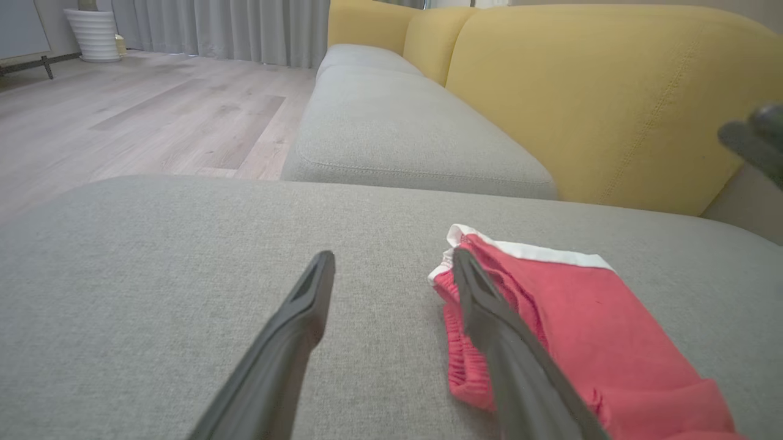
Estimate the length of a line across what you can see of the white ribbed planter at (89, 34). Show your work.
Physical size ≈ 28.8 cm
Endpoints: (76, 37), (114, 31)
Size in the image = √((114 − 76)² + (37 − 31)²) = 38 px
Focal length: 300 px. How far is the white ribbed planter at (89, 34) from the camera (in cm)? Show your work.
Depth = focal length × physical size / size in the image = 300 × 28.8 / 38 = 227.4 cm
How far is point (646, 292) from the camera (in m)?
0.26
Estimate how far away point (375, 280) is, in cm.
23.2
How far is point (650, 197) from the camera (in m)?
0.57
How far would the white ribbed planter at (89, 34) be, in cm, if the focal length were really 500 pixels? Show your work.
Depth = focal length × physical size / size in the image = 500 × 28.8 / 38 = 378.9 cm
